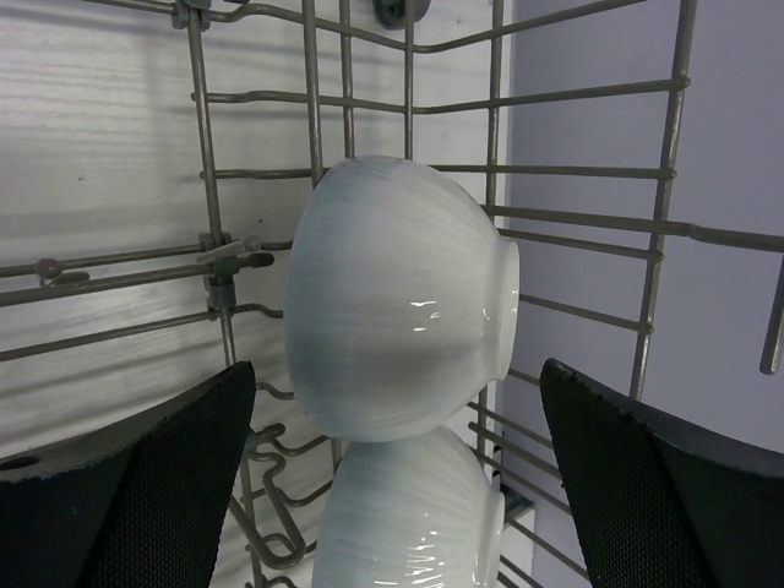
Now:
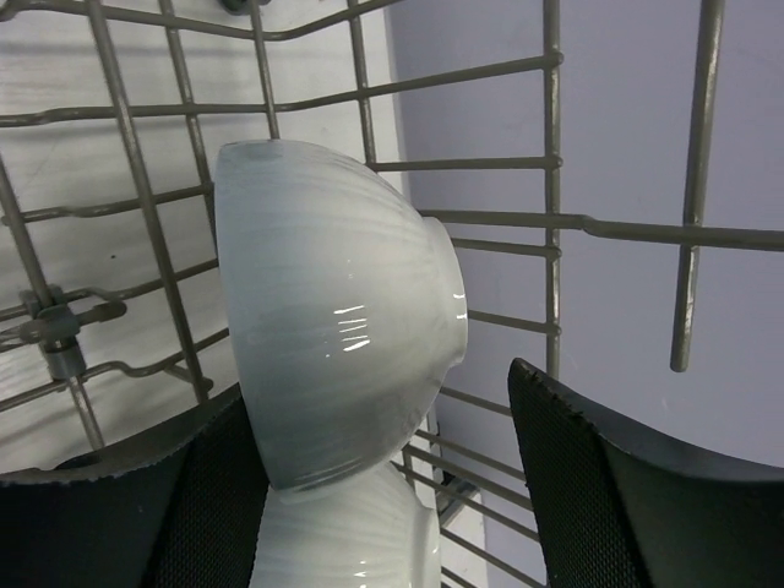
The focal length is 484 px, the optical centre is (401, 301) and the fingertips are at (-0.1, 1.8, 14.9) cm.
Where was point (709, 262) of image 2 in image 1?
out of view
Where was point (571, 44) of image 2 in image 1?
[697, 68]
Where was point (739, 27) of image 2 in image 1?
out of view
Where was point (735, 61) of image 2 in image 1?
out of view
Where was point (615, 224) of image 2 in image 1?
[723, 232]
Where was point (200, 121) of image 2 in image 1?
[354, 114]
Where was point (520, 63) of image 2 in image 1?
[645, 84]
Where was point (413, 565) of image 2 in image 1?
[480, 538]
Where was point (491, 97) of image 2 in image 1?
[611, 113]
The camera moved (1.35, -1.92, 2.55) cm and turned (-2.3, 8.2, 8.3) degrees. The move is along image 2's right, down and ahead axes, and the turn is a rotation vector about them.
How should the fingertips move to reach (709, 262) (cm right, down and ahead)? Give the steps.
Match in image 1: out of view, so can't triangulate
Estimated depth: about 27.3 cm
Right of the camera: about 17.6 cm
Down from the camera: about -2.2 cm
Offset = (right, down, depth) - fingertips = (17.6, -2.2, 27.3) - (-0.1, 1.8, 14.9) = (17.7, -4.0, 12.4) cm
Between the fingers? no
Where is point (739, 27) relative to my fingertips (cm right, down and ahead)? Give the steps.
Match in image 1: out of view, so can't triangulate
Estimated depth: about 22.7 cm
Right of the camera: about 16.1 cm
Down from the camera: about -13.1 cm
Offset = (right, down, depth) - fingertips = (16.1, -13.1, 22.7) - (-0.1, 1.8, 14.9) = (16.2, -14.9, 7.8) cm
Between the fingers? no
